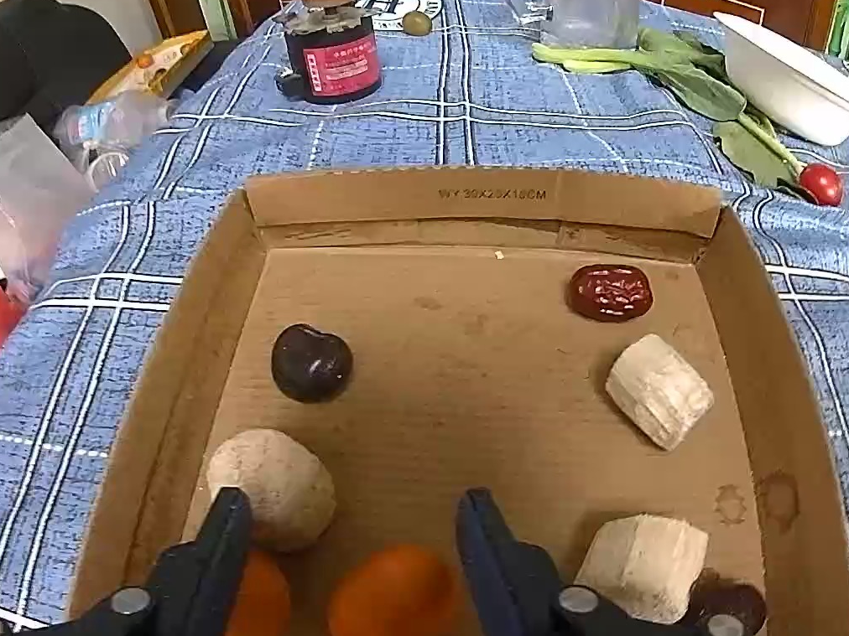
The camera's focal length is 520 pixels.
The span of the dark plum from edge to edge is 0.028 m.
The distance of the dark jar at x=333, y=53 from the cloth at x=358, y=137 is about 0.066 m.
From where the picture was taken, the dark jar is about 0.274 m away.
The 3D distance between the dark plum at x=312, y=363 and the orange at x=392, y=606 comes to 0.081 m.
From the camera's viewpoint, the closer of the cloth and the round beige chunk is the round beige chunk.
